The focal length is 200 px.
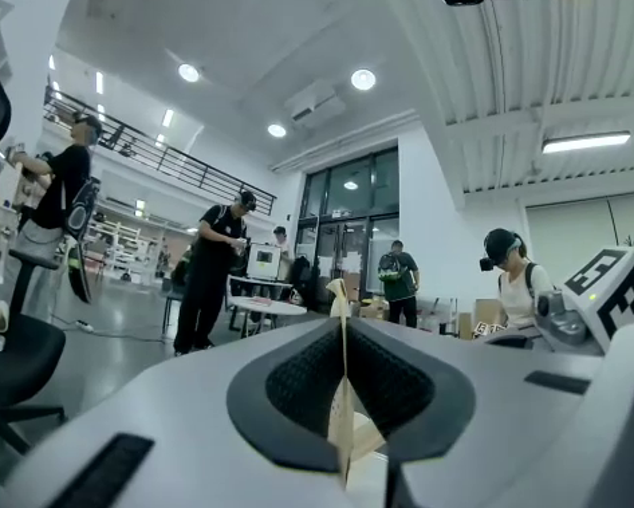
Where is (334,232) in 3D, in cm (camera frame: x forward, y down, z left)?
(540.6, -57.2, -46.4)

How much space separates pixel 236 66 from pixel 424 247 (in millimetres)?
6274

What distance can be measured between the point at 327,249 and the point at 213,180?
3.915 meters

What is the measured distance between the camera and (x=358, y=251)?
15.837 ft

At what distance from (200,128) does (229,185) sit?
2403 mm

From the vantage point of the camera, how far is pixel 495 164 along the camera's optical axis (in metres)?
2.075

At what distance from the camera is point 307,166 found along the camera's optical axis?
599.6 centimetres

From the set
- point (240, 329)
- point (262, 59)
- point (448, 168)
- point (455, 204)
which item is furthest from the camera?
point (262, 59)

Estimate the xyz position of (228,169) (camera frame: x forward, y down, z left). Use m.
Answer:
(5.927, -2.622, 2.903)

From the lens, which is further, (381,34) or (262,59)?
(262,59)

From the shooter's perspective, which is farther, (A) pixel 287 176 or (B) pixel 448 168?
(A) pixel 287 176

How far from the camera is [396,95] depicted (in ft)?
12.615

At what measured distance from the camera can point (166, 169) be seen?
4776 millimetres

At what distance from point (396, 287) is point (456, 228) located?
5.452ft

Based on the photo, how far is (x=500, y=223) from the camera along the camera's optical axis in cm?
266.0

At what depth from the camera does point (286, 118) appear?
210.50 inches

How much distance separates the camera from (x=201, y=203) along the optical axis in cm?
515.8
